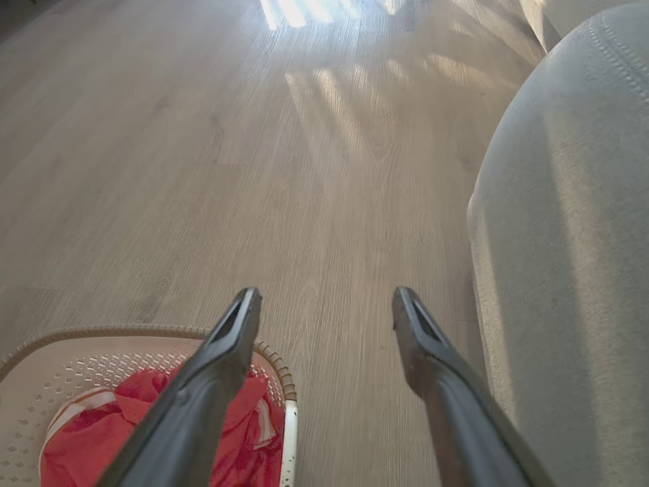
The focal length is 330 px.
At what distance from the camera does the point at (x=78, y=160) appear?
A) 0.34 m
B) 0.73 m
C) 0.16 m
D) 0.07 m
B)
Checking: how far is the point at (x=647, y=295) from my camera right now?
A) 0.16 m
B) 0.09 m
A)
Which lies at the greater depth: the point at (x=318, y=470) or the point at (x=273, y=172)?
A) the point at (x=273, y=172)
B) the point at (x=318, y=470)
A)
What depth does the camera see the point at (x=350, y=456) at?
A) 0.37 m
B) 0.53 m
A)
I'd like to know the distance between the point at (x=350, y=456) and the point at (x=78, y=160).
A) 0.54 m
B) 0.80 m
B)
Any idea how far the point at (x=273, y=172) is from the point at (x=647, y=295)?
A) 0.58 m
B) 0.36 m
A)
